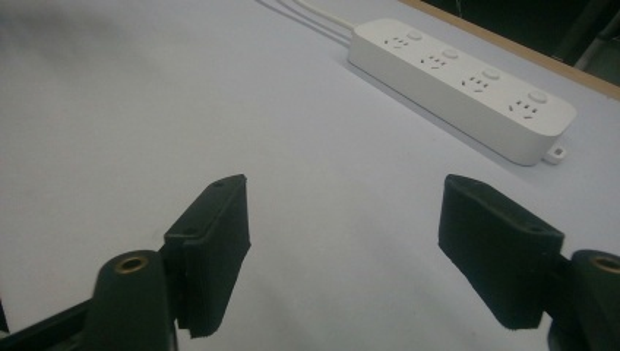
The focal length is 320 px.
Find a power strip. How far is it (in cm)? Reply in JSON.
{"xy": [500, 110], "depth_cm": 23.8}
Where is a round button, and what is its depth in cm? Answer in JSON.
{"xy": [537, 95], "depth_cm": 25.5}
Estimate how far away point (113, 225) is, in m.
0.171
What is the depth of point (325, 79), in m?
0.298
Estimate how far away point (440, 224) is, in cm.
10.1
